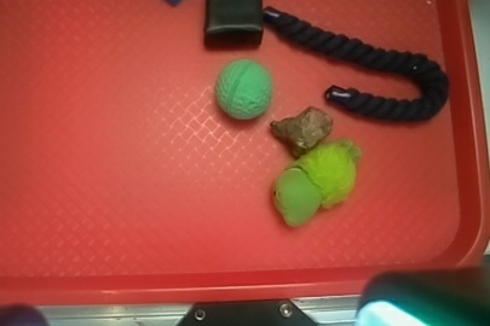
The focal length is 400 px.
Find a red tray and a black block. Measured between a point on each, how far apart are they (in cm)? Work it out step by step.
Red tray: at (90, 246), depth ≈ 30.0 cm
Black block: at (234, 12), depth ≈ 30.1 cm
Offset across the image ≈ 20.9 cm
Depth offset = 30.1 - 30.0 = 0.1 cm
Straight-line distance = √(offset across the image² + depth offset²) = √(20.9² + 0.1²) = 20.9 cm
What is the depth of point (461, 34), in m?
0.307
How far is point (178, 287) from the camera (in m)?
0.283
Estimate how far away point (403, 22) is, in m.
0.321
